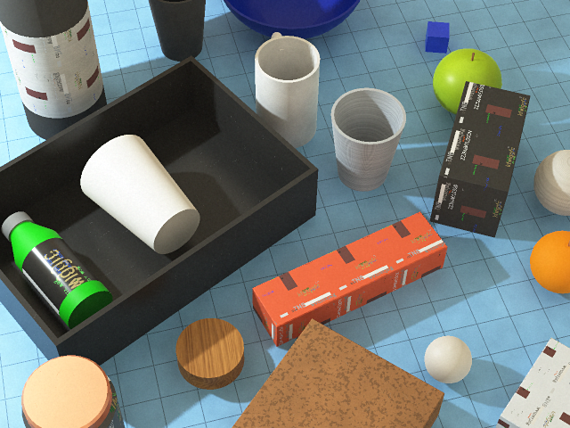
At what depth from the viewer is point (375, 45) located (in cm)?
122.1

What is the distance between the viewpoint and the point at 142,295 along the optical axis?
940mm

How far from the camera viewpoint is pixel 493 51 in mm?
1217

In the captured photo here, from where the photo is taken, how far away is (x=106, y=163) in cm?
101.3

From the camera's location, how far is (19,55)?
1.03 metres

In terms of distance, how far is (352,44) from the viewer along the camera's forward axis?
1.22 metres

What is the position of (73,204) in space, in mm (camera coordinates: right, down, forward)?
(-217, -10, 1076)

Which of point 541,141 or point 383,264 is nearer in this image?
point 383,264

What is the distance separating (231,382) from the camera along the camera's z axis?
3.152 ft

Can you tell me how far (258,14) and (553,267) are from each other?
1.567 ft

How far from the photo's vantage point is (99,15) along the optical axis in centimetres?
124.5

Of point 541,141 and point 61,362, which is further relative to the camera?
point 541,141

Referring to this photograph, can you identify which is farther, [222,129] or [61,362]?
[222,129]

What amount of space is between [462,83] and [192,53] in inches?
12.16

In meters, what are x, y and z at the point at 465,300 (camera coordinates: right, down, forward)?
(0.174, 0.083, 1.016)

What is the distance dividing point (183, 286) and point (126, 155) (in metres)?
0.14

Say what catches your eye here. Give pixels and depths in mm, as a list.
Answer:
- cup (366, 125): 1091 mm

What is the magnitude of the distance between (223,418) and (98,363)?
0.13m
